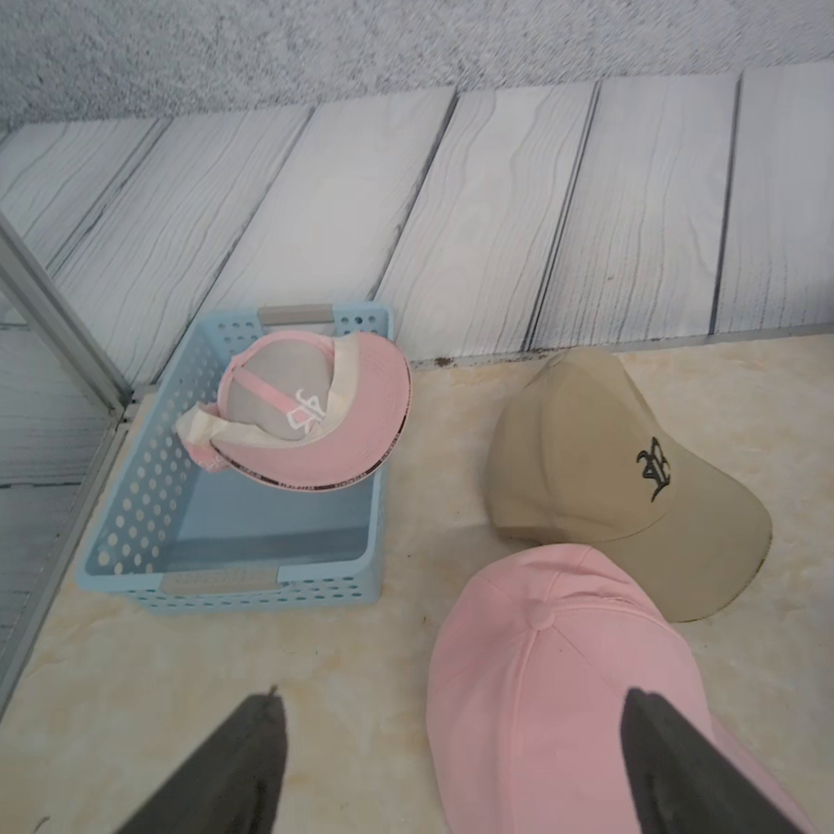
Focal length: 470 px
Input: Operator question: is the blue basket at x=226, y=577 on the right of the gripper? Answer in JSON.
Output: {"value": false}
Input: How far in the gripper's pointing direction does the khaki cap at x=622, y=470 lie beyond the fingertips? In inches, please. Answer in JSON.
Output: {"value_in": 9.8}
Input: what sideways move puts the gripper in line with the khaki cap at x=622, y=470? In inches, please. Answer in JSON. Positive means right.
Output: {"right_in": 5.5}
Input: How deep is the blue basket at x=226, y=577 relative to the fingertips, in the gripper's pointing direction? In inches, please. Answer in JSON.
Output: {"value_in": 7.5}
